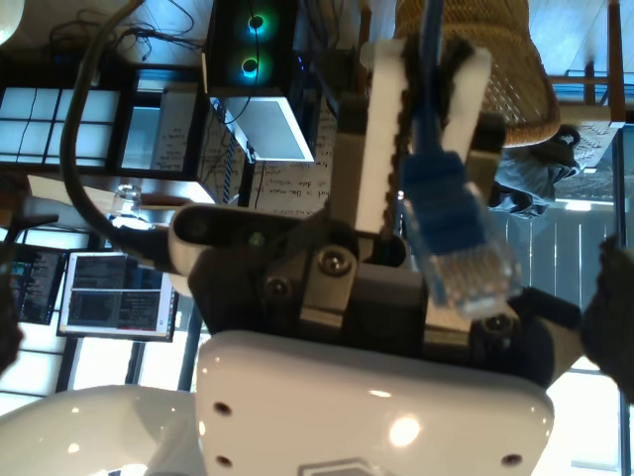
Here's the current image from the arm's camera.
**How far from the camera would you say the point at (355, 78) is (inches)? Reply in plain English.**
The point at (355, 78) sits 80.2 in from the camera.

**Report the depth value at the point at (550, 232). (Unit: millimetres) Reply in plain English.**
The point at (550, 232) is at a depth of 3106 mm.

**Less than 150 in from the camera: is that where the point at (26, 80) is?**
yes

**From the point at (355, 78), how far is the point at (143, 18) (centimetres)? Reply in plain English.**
The point at (143, 18) lies at a distance from the point at (355, 78) of about 84.8 cm.

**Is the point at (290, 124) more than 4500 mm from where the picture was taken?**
no

